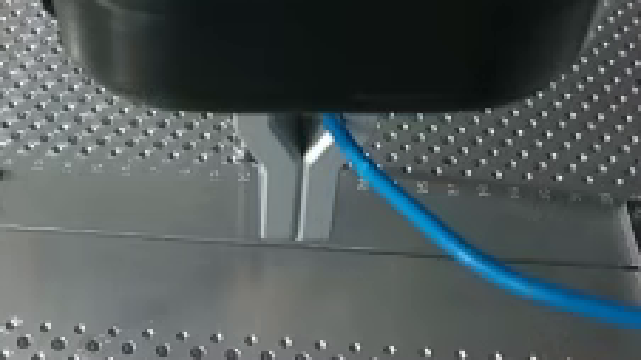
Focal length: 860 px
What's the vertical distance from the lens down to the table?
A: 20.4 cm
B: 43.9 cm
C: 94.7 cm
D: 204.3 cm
B: 43.9 cm
